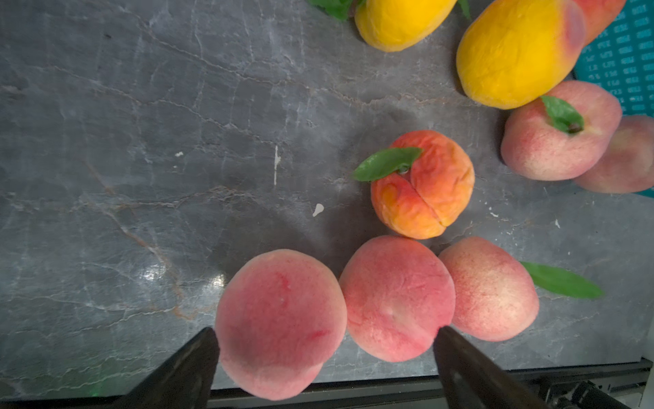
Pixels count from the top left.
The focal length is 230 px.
Camera view: the pink-red peach located at column 282, row 313 left or right of the gripper?
Left
How far ahead of the fingertips is the pink-red peach located at column 282, row 313, measured along the gripper's pointing direction?
1.1 cm
